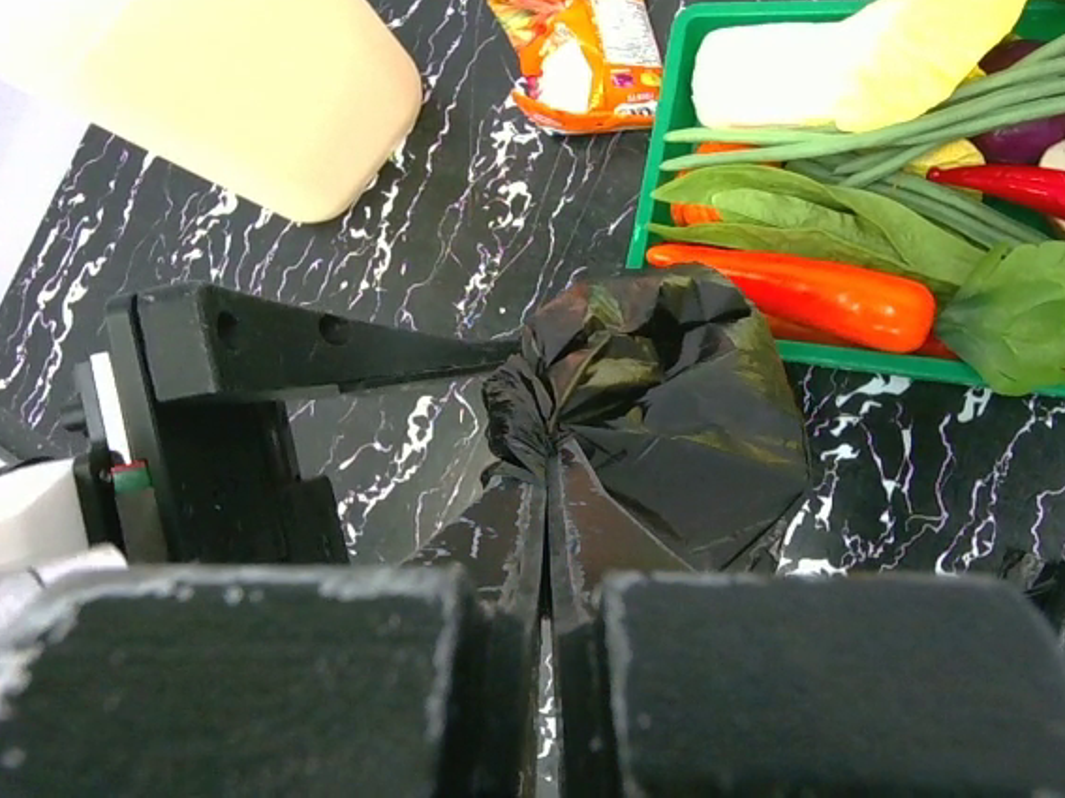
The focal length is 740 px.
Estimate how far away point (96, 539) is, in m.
0.133
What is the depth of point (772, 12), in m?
0.498
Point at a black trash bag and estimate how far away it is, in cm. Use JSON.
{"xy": [645, 404], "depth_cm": 16.0}
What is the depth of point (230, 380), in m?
0.145
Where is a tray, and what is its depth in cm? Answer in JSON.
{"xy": [1045, 19], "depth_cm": 44.1}
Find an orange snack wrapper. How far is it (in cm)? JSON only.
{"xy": [585, 46], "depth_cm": 55.5}
